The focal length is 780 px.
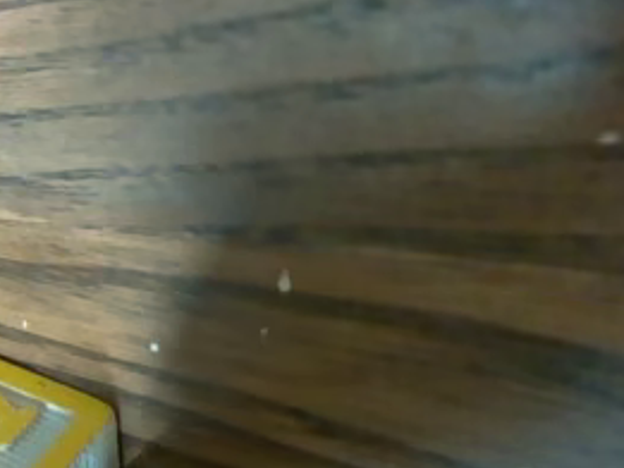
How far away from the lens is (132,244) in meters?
0.077

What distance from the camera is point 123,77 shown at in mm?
68

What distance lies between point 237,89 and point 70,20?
17 millimetres

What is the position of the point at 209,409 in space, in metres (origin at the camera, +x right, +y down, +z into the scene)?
(-0.011, 0.019, 0.083)

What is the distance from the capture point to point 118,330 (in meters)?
0.083

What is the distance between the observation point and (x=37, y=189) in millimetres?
79

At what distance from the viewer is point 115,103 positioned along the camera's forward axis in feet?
0.230

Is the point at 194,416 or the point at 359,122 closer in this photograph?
the point at 359,122

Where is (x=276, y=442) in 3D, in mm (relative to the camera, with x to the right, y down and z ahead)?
(-4, 22, 81)

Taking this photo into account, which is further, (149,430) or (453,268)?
(149,430)

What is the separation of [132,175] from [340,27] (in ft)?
0.083

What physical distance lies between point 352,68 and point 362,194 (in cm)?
1.0

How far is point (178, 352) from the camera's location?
8.1 centimetres

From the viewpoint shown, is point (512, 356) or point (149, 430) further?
point (149, 430)

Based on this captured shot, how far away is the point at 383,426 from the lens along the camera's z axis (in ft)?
0.245

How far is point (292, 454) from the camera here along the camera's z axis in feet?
0.266

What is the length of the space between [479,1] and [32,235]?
5.2cm

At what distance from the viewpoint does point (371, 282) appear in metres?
0.068

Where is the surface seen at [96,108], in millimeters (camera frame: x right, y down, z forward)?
(-20, -12, 71)
